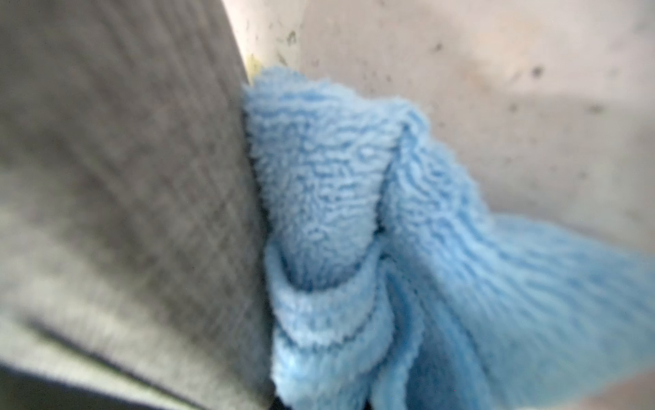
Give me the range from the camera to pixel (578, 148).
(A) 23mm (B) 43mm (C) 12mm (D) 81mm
(B)
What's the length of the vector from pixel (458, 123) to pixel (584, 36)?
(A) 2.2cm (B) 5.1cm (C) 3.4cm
(A)
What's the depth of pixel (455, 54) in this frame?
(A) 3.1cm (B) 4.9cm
(B)
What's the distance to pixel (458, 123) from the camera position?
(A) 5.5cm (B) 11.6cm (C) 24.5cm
(A)
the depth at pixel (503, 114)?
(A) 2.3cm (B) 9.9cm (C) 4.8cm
(C)
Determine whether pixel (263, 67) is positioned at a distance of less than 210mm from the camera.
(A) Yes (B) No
(A)
